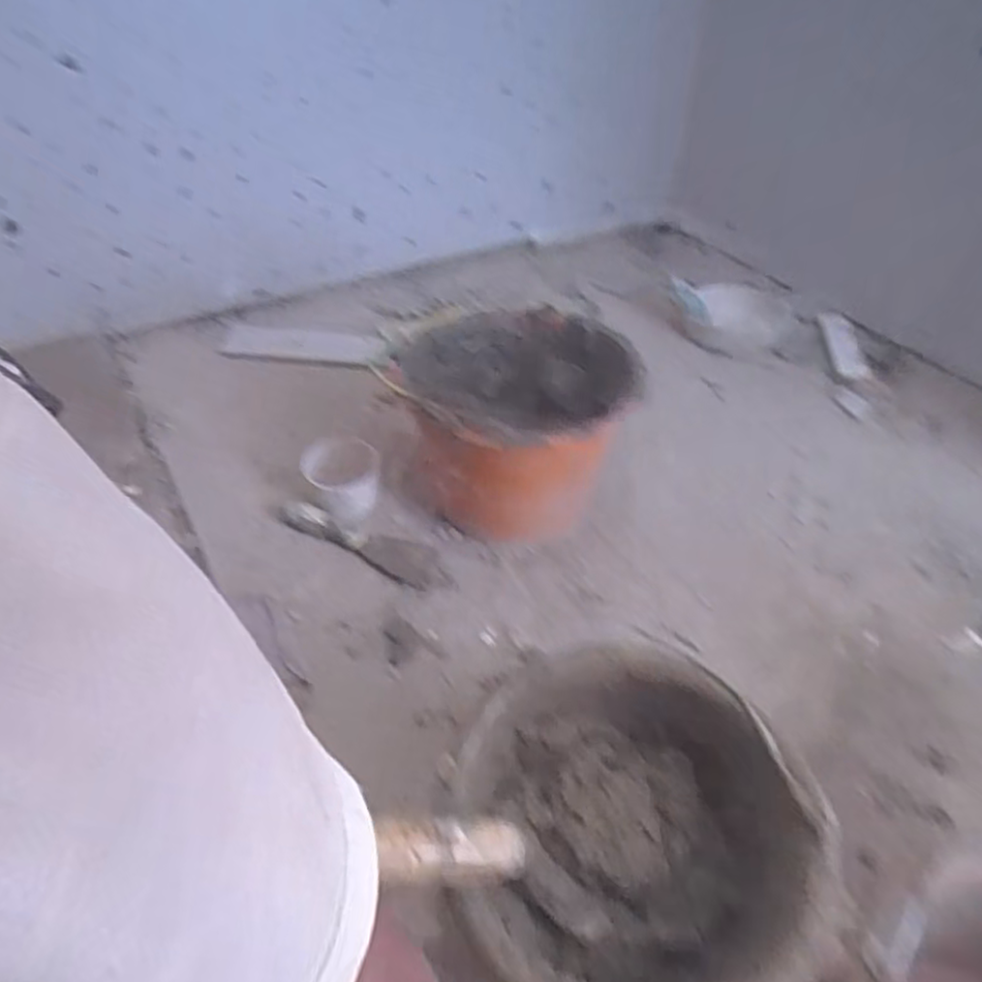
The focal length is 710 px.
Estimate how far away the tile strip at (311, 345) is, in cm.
114.6
